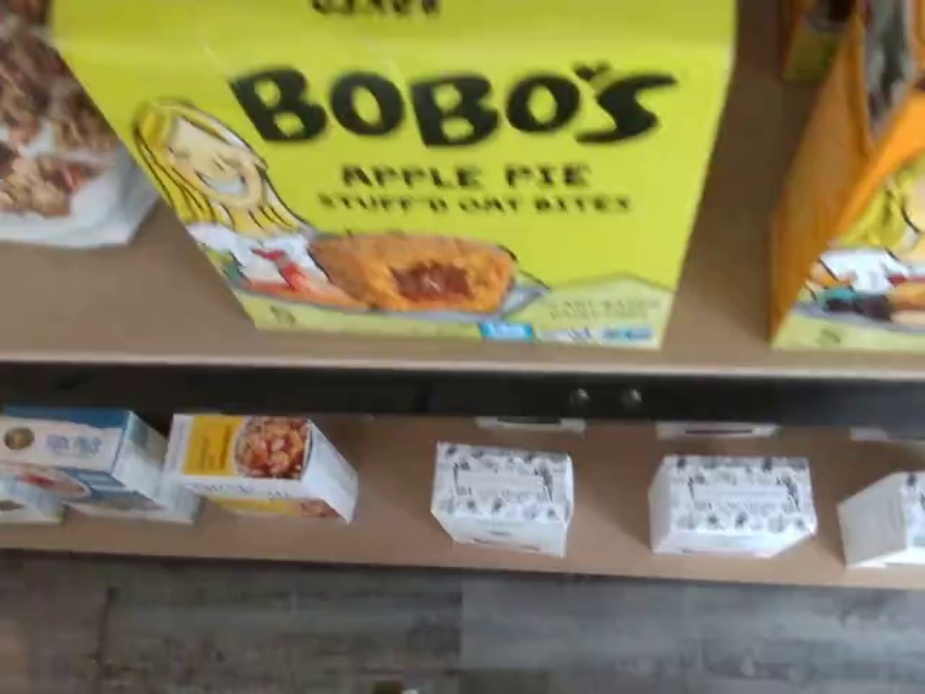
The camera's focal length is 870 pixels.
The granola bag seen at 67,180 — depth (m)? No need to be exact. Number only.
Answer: 0.32
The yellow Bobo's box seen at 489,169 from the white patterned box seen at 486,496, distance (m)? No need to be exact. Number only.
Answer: 0.58
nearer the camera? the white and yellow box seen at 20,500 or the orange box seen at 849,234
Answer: orange box
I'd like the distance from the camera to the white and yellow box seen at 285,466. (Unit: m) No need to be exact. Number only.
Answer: 0.80
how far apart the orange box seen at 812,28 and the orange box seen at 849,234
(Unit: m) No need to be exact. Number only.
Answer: 0.12
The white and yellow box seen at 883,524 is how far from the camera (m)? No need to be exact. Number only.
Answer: 0.79
